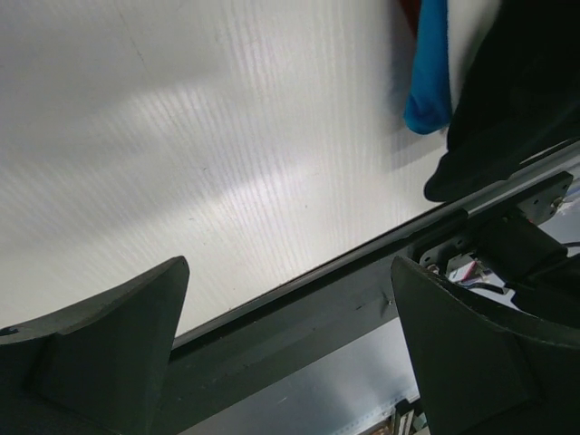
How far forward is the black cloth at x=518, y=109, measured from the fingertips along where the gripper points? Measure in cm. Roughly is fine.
4
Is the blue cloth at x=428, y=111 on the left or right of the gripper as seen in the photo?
right
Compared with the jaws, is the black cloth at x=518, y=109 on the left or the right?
right
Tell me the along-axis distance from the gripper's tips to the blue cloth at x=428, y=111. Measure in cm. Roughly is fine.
9
